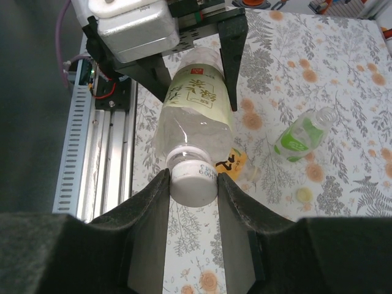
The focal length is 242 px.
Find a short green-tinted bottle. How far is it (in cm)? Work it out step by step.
Position in the image: (300, 136)
Edge pixels: (295, 121), (318, 144)
Size in the image = √((318 - 295)² + (144 - 121)²) = 33 px
Real size ≈ 5.7 cm
Depth = focal length × real size / size in the image = 242 × 5.7 / 33 = 41.8 cm
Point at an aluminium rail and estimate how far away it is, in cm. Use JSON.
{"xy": [92, 159], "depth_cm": 46.1}
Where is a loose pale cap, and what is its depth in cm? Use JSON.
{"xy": [302, 195], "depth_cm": 49.0}
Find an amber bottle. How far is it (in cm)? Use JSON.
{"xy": [234, 163], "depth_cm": 43.2}
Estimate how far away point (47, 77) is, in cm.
51.6
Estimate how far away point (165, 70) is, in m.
0.264
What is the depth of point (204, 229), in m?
0.440
